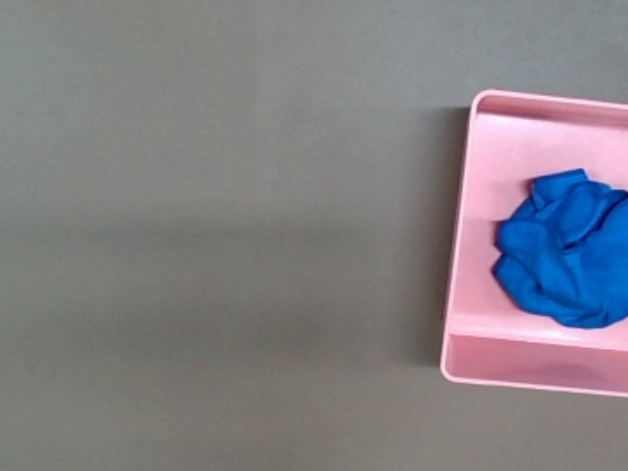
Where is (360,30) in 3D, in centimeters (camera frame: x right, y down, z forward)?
(4.4, -18.6, 61.5)

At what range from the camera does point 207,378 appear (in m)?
0.691

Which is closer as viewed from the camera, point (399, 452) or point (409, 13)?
point (409, 13)

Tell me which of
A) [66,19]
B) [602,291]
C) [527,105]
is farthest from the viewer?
[66,19]

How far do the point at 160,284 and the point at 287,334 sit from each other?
0.134 meters

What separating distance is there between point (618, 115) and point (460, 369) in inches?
10.29

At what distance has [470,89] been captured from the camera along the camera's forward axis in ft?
2.009

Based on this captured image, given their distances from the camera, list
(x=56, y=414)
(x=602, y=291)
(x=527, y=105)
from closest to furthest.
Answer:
1. (x=527, y=105)
2. (x=602, y=291)
3. (x=56, y=414)

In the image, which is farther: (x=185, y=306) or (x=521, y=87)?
(x=185, y=306)

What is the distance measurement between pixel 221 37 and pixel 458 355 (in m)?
0.364

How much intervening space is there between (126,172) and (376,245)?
0.817 ft

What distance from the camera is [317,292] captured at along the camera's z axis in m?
0.662

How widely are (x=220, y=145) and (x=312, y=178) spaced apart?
0.092m

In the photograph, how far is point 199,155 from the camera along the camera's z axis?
2.139 feet

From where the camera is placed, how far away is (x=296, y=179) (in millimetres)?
645

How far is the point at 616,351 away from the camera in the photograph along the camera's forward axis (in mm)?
632

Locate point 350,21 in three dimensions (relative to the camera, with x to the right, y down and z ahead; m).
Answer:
(0.034, -0.194, 0.615)

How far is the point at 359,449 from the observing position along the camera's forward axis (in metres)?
0.686

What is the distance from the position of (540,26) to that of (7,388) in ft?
2.085

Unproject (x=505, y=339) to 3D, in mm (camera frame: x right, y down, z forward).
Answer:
(189, 103, 646)

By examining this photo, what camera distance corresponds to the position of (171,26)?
25.01 inches

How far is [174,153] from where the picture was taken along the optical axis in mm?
654

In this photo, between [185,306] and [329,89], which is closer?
[329,89]
